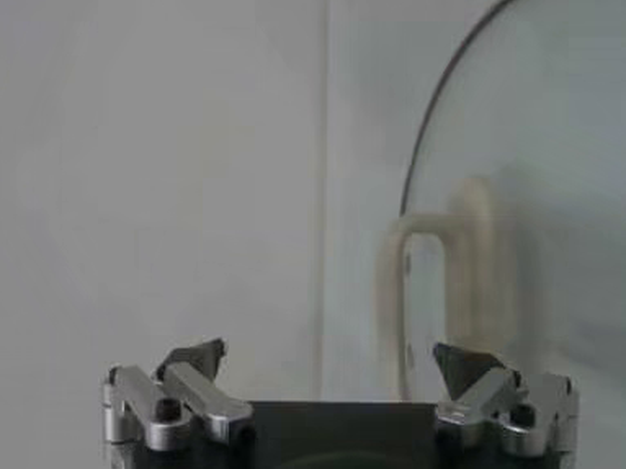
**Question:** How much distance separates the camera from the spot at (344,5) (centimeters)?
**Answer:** 51.6

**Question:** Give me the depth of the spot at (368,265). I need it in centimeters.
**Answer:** 45.7

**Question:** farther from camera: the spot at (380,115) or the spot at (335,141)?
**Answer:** spot at (335,141)

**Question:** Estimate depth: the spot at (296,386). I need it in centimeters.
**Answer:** 62.6

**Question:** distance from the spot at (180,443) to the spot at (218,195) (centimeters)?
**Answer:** 45.8

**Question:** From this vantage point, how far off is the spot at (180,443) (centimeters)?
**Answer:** 14.7

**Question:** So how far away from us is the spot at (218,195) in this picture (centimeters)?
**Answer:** 58.9

